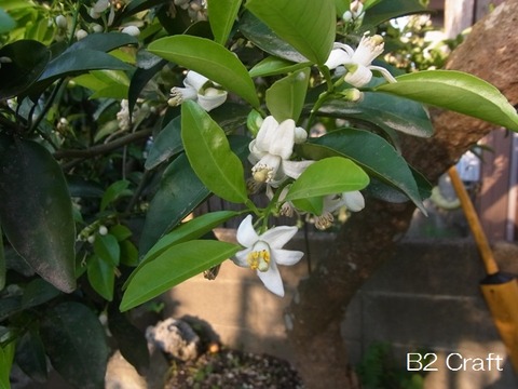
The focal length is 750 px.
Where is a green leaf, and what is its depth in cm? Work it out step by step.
Position in the image: (366, 158)
Opposite edges: (312, 139), (414, 179)
Size in pixels = sqrt((414 - 312)**2 + (179 - 139)**2) = 110 px
Real size ~ 6.1 cm
Distance from the camera = focal length * real size / size in pixels = 750 * 6.1 / 110 = 41.6 cm
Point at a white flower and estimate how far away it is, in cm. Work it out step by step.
Position in the image: (267, 253)
Opposite edges: (245, 218), (283, 295)
Size in pixels = sqrt((283 - 245)**2 + (295 - 218)**2) = 86 px
Real size ~ 4.7 cm
Distance from the camera = focal length * real size / size in pixels = 750 * 4.7 / 86 = 41.0 cm
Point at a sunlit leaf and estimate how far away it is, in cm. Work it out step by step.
Position in the image: (175, 269)
Opposite edges: (122, 298), (235, 244)
Size in pixels = sqrt((235 - 122)**2 + (298 - 244)**2) = 125 px
Real size ~ 6.4 cm
Distance from the camera = focal length * real size / size in pixels = 750 * 6.4 / 125 = 38.4 cm
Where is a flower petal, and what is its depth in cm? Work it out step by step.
Position in the image: (283, 139)
Opposite edges: (278, 155), (289, 119)
Size in pixels = sqrt((289 - 278)**2 + (155 - 119)**2) = 38 px
Real size ~ 2.0 cm
Distance from the camera = focal length * real size / size in pixels = 750 * 2.0 / 38 = 39.5 cm
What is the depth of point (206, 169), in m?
0.399
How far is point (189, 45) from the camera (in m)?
0.377
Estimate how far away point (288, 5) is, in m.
0.348
